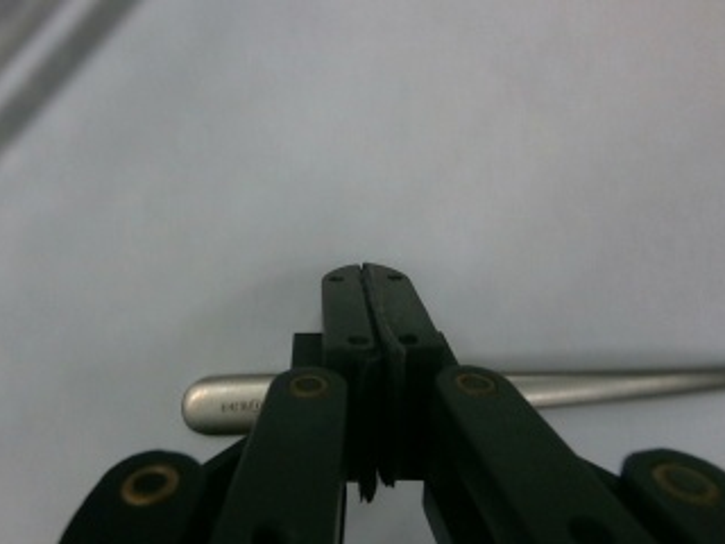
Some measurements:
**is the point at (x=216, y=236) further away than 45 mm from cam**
Yes

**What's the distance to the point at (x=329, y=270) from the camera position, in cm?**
~11.3 cm

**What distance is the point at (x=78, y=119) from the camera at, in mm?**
~109 mm

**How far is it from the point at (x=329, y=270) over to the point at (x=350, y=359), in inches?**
~1.6 in

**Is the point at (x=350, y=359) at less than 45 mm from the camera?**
No

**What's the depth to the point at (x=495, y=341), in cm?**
~11.5 cm

